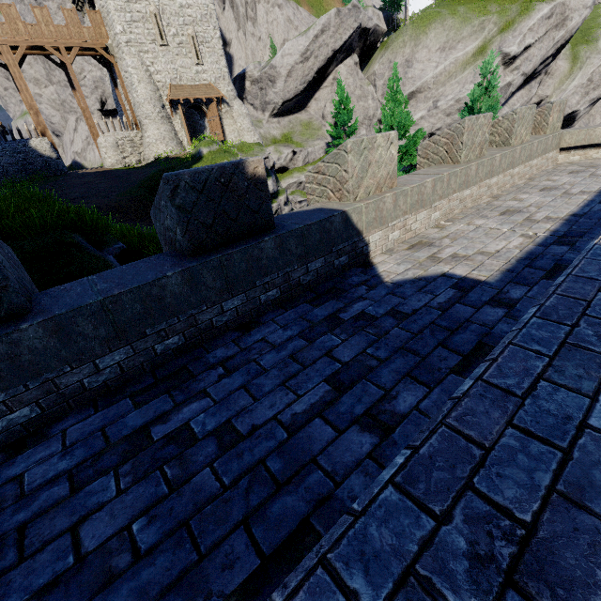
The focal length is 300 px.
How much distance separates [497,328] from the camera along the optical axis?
3432 mm

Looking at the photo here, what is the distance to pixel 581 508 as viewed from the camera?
1.01 meters

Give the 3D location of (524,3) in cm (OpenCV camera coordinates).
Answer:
(2553, -3388, 3425)

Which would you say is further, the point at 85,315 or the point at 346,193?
the point at 346,193

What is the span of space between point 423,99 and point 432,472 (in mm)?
48260

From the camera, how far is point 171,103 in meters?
29.1

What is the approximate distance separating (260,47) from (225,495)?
219 feet

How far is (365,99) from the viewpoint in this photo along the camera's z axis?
40.0m

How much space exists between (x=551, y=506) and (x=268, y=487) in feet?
5.75

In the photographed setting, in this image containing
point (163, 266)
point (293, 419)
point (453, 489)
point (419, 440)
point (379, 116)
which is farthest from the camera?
point (379, 116)

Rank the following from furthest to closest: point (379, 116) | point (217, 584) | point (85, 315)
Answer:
point (379, 116) → point (85, 315) → point (217, 584)

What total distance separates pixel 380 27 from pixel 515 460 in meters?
53.4

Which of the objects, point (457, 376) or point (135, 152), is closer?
point (457, 376)

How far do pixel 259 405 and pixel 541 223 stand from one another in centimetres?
659

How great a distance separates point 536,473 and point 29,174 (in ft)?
121

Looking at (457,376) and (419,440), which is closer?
(419,440)

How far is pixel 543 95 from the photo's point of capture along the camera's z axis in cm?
4278

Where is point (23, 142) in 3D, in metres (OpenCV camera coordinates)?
(-23.74, -13.53, 25.70)

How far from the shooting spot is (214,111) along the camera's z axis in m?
31.3

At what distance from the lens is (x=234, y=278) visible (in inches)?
155

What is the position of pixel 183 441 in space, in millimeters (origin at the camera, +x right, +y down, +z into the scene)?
(-1047, 1266, 2691)

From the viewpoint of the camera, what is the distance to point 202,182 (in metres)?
3.59

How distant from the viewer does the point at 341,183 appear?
17.4 feet
